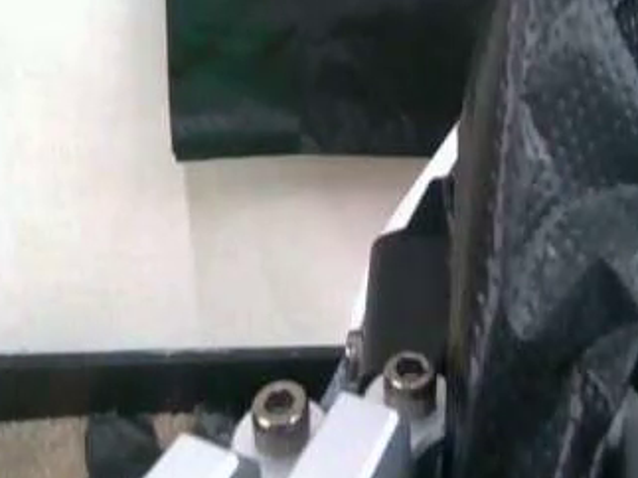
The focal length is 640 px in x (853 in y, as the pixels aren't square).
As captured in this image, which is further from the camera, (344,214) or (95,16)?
(344,214)

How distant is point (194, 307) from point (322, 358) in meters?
0.12

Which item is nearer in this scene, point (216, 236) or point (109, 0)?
point (109, 0)

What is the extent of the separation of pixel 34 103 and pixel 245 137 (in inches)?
5.50

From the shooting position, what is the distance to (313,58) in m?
0.42

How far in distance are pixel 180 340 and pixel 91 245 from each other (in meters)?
0.10

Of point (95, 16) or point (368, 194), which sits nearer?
point (95, 16)

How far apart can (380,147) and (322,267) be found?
11.6 cm

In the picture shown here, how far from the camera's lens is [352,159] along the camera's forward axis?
1.620ft

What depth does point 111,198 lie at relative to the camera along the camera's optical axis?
0.49 m

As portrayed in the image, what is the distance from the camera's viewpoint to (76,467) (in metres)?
0.55

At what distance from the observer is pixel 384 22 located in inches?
16.25

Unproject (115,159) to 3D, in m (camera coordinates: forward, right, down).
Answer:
(0.477, -0.142, -0.043)

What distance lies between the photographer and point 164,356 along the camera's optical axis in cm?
56.2

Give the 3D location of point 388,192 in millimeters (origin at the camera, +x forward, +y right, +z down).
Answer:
(506, 56, -27)

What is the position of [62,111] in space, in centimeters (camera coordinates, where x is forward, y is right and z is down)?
(45.4, -16.9, -6.4)

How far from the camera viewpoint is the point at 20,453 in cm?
55.0

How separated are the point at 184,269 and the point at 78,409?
13.6cm

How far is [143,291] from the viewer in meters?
0.53

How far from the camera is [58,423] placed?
0.57 metres

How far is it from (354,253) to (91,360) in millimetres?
223
